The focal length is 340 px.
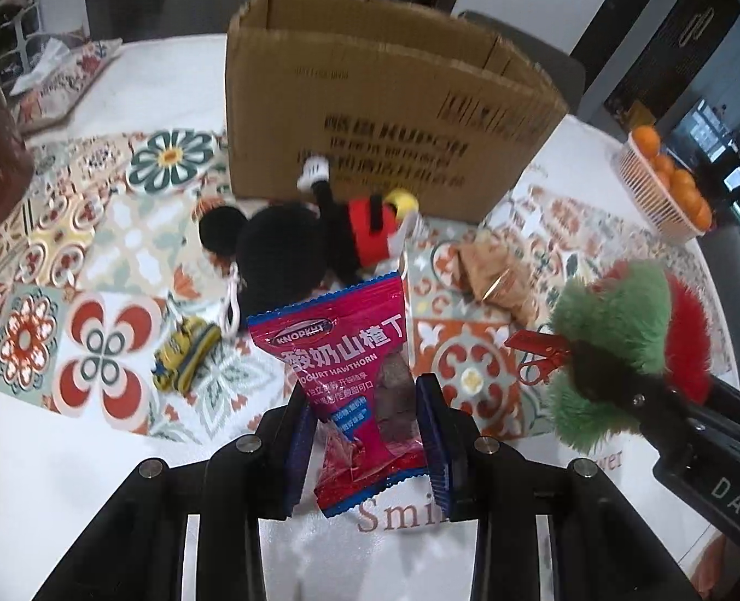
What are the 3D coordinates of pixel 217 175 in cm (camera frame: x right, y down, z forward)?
(-13.9, -11.4, 27.0)

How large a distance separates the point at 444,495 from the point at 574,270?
34.6cm

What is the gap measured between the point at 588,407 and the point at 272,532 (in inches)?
7.51

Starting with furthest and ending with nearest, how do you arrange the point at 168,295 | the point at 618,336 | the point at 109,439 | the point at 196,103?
1. the point at 196,103
2. the point at 168,295
3. the point at 109,439
4. the point at 618,336

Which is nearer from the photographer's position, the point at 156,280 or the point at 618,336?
the point at 618,336

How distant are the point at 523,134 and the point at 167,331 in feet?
0.954

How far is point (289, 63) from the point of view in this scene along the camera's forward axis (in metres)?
0.152

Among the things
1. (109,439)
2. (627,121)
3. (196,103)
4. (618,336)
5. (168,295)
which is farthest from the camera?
(627,121)

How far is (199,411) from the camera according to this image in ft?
0.625

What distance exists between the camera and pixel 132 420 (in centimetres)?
17.4

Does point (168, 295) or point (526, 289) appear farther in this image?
point (526, 289)

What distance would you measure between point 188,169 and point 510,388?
0.345 m

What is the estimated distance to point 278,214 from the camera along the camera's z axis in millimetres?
198

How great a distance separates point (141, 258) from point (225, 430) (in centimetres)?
14.9

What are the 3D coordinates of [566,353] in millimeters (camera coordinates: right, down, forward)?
(79, 22, 118)

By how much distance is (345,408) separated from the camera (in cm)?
10.7

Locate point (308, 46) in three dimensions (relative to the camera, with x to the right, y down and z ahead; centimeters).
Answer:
(-3.4, -13.9, 14.4)

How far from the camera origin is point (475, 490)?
0.067 m

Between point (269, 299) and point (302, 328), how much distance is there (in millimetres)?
113

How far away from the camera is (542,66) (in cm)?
52.8

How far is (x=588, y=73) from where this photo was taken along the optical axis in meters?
1.945

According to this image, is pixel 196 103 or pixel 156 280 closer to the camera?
pixel 156 280

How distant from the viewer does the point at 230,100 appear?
0.171 metres
